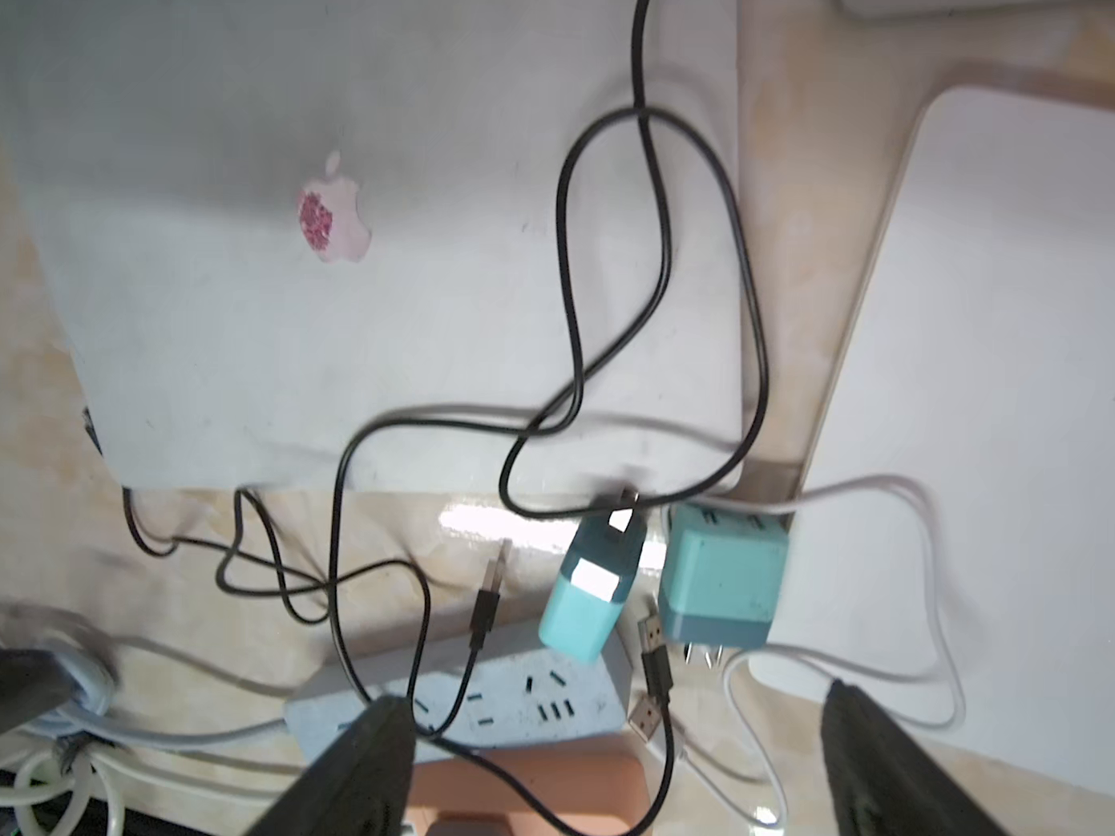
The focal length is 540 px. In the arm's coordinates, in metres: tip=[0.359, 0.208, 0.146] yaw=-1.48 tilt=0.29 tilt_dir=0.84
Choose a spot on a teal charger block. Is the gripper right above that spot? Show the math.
Teal charger block: at (726, 552)
Spot straight below the gripper: (681, 482)
Offset right in the image ≈ 0.018 m
Offset up in the image ≈ -0.019 m
Image right, in the arm's axes = (cos(yaw), sin(yaw)) = (cos(-1.48), sin(-1.48)) = (0.091, -0.996)
Image up, in the arm's axes = (-sin(yaw), cos(yaw)) = (0.996, 0.091)
Move = offset right · image right + offset up · image up = 0.018 · (0.091, -0.996) + (-0.019) · (0.996, 0.091) = (-0.017, -0.020) m
Target = tip + move = (0.359, 0.208) + (-0.017, -0.020) = (0.342, 0.188) m
Distance to move = √((-0.017)² + (-0.020)²) = 0.026 m
Lined up (within 0.02 m)? 0.026 ≥ 0.02, so no
